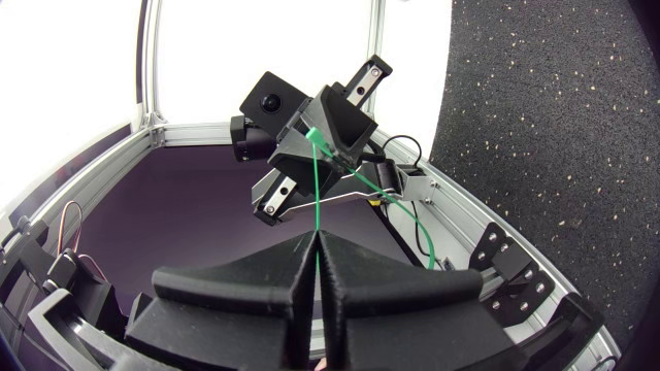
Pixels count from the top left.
Compared to point (446, 43), how much farther from the lens is point (162, 97)?
That's about 24.1 cm.
Along the viewing direction, how far away is point (413, 209)?
That's 56.2 cm.
camera to point (129, 164) distance pls
Depth: 49.2 cm.
Estimate how far point (413, 209) lies from point (162, 97) in the physical scene.
approx 85.5 cm
quick q: point (452, 92) farther from cam than point (350, 11)?
No
Range to point (463, 182)?
38.3 cm, roughly.
